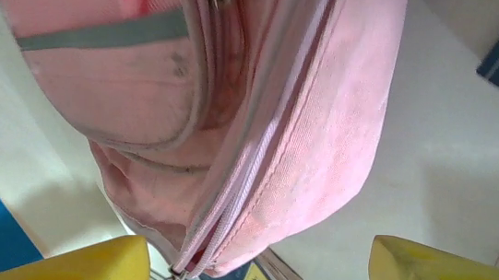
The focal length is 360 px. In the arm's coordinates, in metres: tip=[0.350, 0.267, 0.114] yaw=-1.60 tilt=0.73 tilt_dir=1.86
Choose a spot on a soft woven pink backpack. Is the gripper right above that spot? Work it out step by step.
Soft woven pink backpack: at (216, 40)
Going straight down, the gripper lands at: (373, 133)
Gap right in the picture ≈ -0.059 m
Gap up in the picture ≈ 0.024 m
Picture right, in the arm's axes = (cos(yaw), sin(yaw)) = (cos(-1.60), sin(-1.60)) = (-0.029, -1.000)
Picture up, in the arm's axes = (-sin(yaw), cos(yaw)) = (1.000, -0.029)
Move = gap right · picture right + gap up · picture up = -0.059 · (-0.029, -1.000) + 0.024 · (1.000, -0.029) = (0.026, 0.058) m
Goal = tip + move = (0.350, 0.267) + (0.026, 0.058) = (0.376, 0.325) m
Length of the move = √(0.026² + 0.058²) = 0.064 m
Lined up (within 0.02 m)? 0.064 ≥ 0.02, so no
